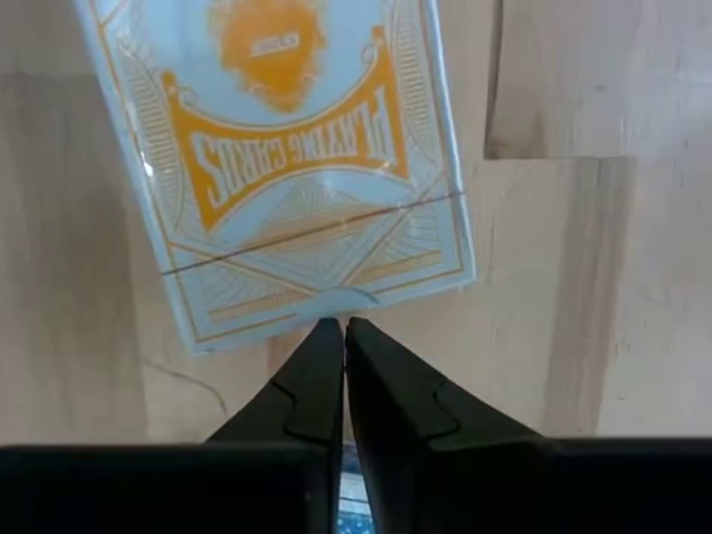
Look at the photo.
I'd like the distance from the camera to pixel [665, 371]. Roughly is fine. Answer in a sentence. -> In this image, the depth of pixel [665, 371] is roughly 17cm.
how much farther is pixel [534, 399] compared to the orange-backed card pack at [279, 163]
Roughly is fine. Answer in a sentence. -> Seen from the camera, pixel [534, 399] lies further off than the orange-backed card pack at [279, 163] by about 7cm.
Say the depth of pixel [573, 150]. Roughly is fine. Answer in a sentence. -> Pixel [573, 150] sits 14cm from the camera.
Estimate the distance between the camera and pixel [284, 368]. Roughly is fine. Answer in a sentence. -> Seen from the camera, pixel [284, 368] lies at a depth of 8cm.
Estimate the distance between the camera and pixel [671, 203]. Roughly is fine. Answer in a sentence. -> Looking through the camera, pixel [671, 203] is about 15cm away.
